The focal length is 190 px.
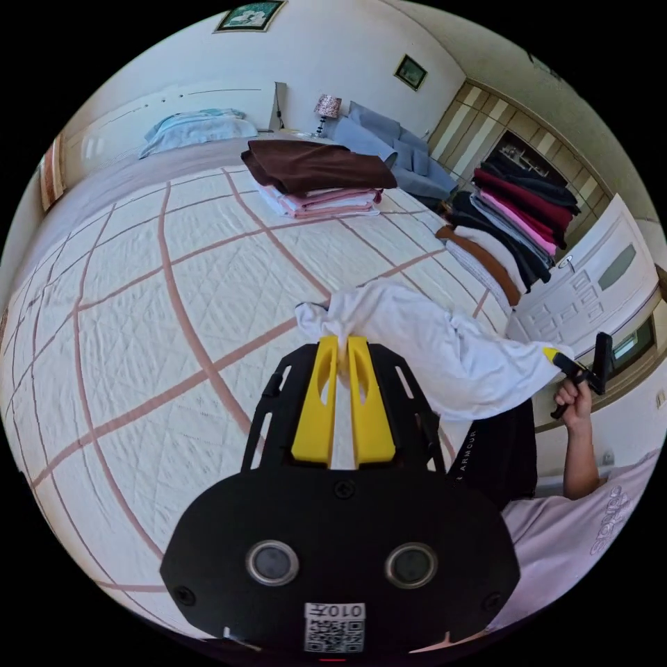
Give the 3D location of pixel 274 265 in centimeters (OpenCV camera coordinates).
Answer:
(-9.2, -11.1, 26.9)

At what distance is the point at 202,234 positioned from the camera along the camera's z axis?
10.20 inches

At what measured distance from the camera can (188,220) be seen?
26.7 centimetres

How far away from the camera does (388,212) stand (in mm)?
514

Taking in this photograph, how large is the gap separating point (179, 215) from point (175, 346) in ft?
1.013

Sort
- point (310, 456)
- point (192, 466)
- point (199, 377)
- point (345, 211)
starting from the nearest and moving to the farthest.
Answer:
point (310, 456) → point (192, 466) → point (199, 377) → point (345, 211)

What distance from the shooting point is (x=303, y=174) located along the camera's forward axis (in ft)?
0.876

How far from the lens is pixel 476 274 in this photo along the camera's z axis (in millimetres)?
500

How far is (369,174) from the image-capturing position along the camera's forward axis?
342 millimetres

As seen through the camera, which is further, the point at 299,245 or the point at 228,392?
the point at 299,245

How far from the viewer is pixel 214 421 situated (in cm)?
15.6

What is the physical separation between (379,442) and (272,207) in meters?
0.449

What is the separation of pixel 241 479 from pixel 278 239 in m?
0.342

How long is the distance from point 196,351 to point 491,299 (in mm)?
712

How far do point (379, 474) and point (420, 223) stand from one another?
0.732 metres

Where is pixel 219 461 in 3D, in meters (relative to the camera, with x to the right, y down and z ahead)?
(-0.108, 0.111, 0.140)

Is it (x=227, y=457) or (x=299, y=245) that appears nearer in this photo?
(x=227, y=457)

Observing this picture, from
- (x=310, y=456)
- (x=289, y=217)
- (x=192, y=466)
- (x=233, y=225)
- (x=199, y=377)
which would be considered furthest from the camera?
(x=289, y=217)

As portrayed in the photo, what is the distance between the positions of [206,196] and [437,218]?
2.783ft

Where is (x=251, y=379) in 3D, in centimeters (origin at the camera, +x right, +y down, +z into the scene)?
(-8.5, 3.9, 18.6)

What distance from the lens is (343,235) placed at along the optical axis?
365mm

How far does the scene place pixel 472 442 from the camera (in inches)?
13.34

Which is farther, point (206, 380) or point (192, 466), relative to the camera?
point (206, 380)
